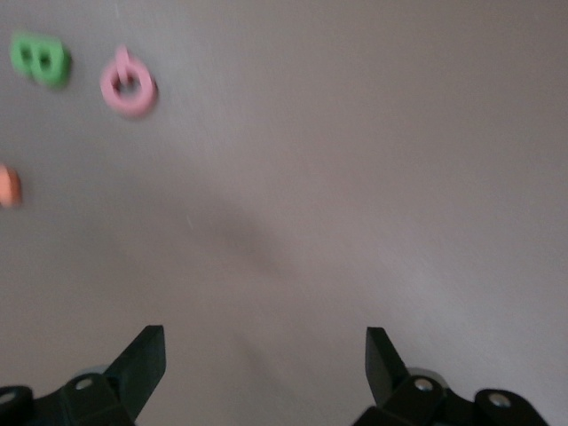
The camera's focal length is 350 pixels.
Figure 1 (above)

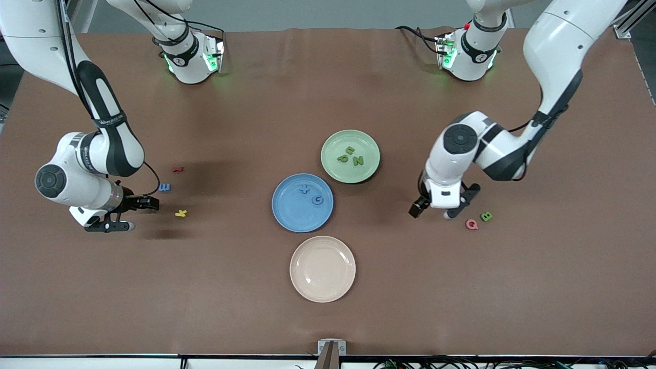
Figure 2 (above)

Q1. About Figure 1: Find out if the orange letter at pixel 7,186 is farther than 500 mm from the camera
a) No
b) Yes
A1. a

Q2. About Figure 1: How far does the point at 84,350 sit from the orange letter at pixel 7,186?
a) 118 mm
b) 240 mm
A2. a

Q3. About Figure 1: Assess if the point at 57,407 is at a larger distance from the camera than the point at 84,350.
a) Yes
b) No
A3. b

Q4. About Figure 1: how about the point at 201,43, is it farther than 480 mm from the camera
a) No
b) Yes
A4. a

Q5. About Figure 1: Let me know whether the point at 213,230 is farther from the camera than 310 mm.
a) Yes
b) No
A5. b

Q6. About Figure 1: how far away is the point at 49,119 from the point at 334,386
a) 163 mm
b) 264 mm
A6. b

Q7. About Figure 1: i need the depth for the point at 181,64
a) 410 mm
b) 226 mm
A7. b

